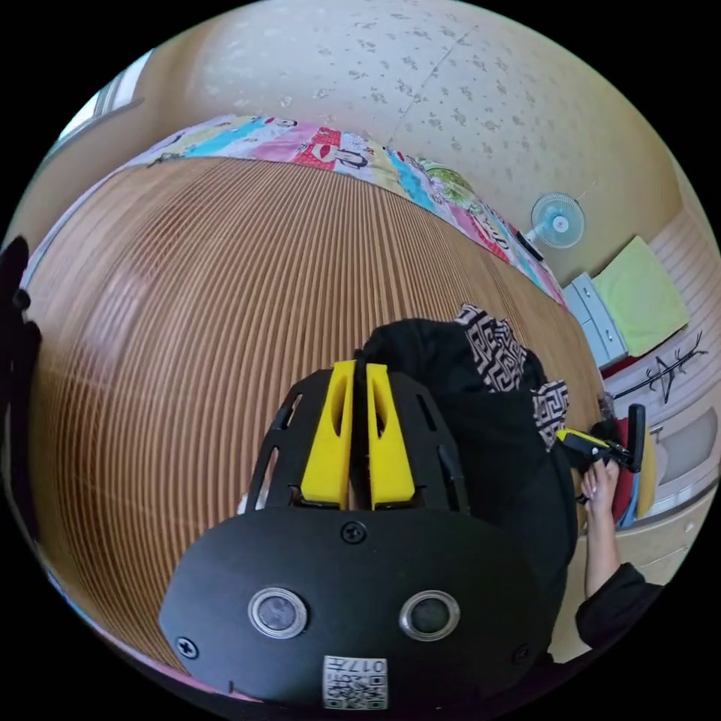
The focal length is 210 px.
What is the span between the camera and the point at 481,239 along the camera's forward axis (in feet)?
1.847

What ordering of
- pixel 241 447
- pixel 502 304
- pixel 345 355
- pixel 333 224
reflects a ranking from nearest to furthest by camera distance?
pixel 241 447 < pixel 345 355 < pixel 333 224 < pixel 502 304

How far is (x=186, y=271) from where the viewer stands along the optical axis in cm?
16.6

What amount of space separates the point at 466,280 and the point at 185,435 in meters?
0.460

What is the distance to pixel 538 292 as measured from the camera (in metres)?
0.604

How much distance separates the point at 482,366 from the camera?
23.2cm

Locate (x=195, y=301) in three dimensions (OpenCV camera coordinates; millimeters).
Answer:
(-162, -64, 159)

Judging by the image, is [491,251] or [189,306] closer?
[189,306]

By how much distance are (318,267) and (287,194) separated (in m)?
0.198

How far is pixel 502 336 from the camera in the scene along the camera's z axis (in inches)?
11.42

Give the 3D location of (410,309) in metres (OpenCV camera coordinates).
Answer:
(0.056, -0.074, 0.256)

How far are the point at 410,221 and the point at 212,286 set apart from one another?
0.394 m

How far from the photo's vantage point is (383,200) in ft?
1.233

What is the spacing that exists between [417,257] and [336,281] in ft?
0.561

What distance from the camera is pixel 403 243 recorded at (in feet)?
1.055

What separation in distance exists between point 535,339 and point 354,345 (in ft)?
1.562

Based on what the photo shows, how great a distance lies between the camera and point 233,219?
0.698 ft

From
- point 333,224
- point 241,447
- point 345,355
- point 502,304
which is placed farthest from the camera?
point 502,304

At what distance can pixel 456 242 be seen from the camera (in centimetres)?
43.5

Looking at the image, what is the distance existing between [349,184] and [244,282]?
1.216 feet

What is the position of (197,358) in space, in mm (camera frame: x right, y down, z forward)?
(-139, -8, 144)

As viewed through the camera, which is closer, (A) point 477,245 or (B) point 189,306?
(B) point 189,306

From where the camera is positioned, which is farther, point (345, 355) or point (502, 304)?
point (502, 304)
